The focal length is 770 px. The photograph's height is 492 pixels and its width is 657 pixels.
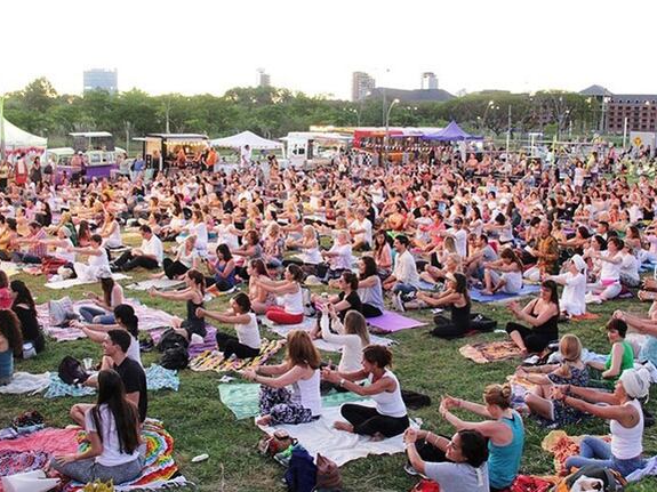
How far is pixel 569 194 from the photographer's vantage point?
24.2 metres

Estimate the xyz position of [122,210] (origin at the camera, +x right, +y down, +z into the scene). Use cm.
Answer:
(-593, -102, 2209)

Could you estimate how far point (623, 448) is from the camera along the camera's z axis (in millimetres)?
6359

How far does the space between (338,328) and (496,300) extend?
423 cm

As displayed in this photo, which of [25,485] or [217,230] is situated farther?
[217,230]

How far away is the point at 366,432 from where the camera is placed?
286 inches

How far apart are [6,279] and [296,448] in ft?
18.0

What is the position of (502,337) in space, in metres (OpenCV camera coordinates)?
(2.45, 1.29, 10.79)

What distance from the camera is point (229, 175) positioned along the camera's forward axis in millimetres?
31562

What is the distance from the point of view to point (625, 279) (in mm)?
13461

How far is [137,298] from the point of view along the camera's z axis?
509 inches

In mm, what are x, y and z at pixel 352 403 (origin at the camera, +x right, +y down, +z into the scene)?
(239, 1568, 7617)

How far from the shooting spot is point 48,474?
6.08m

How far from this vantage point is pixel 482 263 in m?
14.0

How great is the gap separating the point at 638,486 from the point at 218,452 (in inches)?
140

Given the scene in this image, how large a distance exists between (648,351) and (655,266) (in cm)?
745

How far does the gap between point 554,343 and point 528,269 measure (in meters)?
5.18

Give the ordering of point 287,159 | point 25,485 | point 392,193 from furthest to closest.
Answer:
1. point 287,159
2. point 392,193
3. point 25,485

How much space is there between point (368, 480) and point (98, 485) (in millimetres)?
2234

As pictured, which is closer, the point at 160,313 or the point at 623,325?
the point at 623,325

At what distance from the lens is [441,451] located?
6168mm

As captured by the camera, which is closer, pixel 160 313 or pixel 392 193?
pixel 160 313

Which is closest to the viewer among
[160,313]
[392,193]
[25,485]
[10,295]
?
[25,485]
